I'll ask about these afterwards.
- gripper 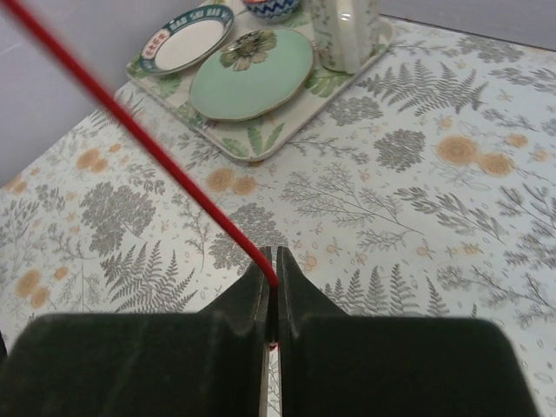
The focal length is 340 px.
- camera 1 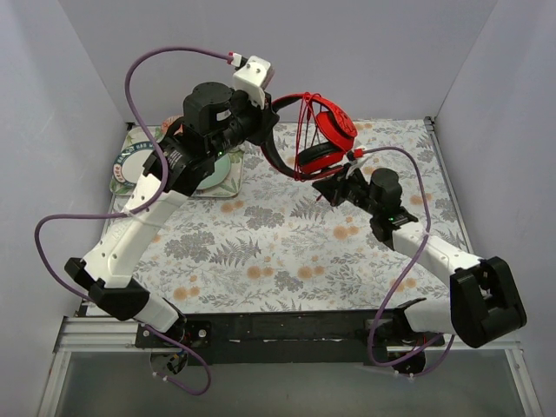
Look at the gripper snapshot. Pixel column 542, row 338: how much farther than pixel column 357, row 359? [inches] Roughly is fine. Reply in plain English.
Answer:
With pixel column 357, row 359 set to zero depth, pixel column 542, row 338 sits at 9 in.
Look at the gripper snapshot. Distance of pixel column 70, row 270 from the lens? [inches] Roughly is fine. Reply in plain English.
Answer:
Looking through the camera, pixel column 70, row 270 is about 18 in away.
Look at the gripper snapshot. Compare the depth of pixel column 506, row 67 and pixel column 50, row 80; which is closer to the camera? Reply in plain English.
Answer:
In the comparison between pixel column 506, row 67 and pixel column 50, row 80, the closer to the camera is pixel column 506, row 67.
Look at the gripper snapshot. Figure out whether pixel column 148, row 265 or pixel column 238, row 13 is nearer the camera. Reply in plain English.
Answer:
Between pixel column 238, row 13 and pixel column 148, row 265, the one more in the foreground is pixel column 148, row 265.
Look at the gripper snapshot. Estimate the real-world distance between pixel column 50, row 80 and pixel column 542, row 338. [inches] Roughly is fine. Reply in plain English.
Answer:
From pixel column 50, row 80 to pixel column 542, row 338 it is 31 in.
